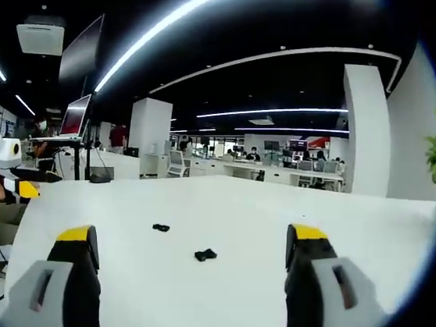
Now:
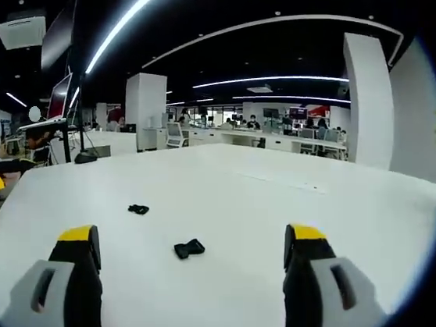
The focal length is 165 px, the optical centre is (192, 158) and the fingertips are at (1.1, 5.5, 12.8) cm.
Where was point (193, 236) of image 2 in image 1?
[207, 247]
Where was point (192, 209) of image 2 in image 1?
[203, 229]
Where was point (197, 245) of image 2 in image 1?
[211, 252]
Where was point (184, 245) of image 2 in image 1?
[202, 252]
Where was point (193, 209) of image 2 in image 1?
[204, 230]
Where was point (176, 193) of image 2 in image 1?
[188, 218]
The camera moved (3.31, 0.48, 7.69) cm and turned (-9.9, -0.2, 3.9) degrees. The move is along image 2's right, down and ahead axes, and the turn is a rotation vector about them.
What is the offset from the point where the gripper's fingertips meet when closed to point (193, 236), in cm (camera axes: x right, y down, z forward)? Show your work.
In image 1: (207, 247)
Lens distortion: too large to triangulate
Estimated depth ≈ 19.3 cm
Right of the camera ≈ 0.1 cm
Down from the camera ≈ 10.0 cm
From the fingertips = (right, down, depth) - fingertips = (0.1, 10.0, 19.3) - (1.1, 5.5, 12.8) = (-1.0, 4.5, 6.5) cm
If I closed now, would that point be between the fingertips? no
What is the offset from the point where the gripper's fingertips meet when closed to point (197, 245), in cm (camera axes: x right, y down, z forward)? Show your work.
In image 1: (211, 252)
Lens distortion: too large to triangulate
Estimated depth ≈ 16.6 cm
Right of the camera ≈ 0.6 cm
Down from the camera ≈ 9.8 cm
From the fingertips = (right, down, depth) - fingertips = (0.6, 9.8, 16.6) - (1.1, 5.5, 12.8) = (-0.5, 4.3, 3.8) cm
If I closed now, would that point be between the fingertips? no
